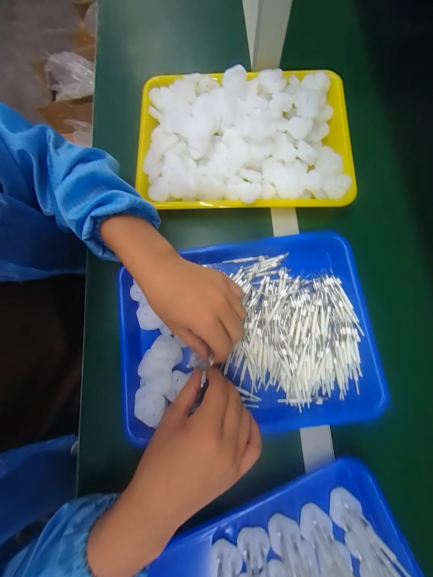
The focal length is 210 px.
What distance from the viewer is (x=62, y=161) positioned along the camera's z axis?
0.817ft

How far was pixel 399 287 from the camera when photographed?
958 mm

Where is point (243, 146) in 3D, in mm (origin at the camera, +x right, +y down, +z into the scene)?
(41, -214, 317)

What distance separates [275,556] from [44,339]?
0.394 meters

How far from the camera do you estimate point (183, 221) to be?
343 millimetres

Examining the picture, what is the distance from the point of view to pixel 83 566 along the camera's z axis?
173 millimetres

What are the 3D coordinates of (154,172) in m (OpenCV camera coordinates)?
(-0.094, -0.175, 0.321)

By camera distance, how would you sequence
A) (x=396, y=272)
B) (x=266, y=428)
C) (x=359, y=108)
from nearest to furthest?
(x=266, y=428) → (x=359, y=108) → (x=396, y=272)

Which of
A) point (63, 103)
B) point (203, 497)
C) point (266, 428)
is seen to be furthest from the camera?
point (63, 103)

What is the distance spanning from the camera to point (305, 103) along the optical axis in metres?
0.319

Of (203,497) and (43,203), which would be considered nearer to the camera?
(203,497)

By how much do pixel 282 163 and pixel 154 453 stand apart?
1.344 ft

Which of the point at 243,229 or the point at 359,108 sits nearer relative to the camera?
the point at 243,229

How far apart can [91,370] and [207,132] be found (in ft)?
1.369

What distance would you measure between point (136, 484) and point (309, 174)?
43.1 cm

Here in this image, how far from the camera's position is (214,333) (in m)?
0.221

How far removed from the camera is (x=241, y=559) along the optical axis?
0.243 m

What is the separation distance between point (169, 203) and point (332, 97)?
0.335m

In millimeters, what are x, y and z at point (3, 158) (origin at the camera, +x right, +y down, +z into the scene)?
(-211, -129, 212)

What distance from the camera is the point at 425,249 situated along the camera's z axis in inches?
34.98

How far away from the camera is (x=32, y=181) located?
0.797 ft

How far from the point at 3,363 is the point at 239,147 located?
0.413 meters

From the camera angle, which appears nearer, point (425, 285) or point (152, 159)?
point (152, 159)
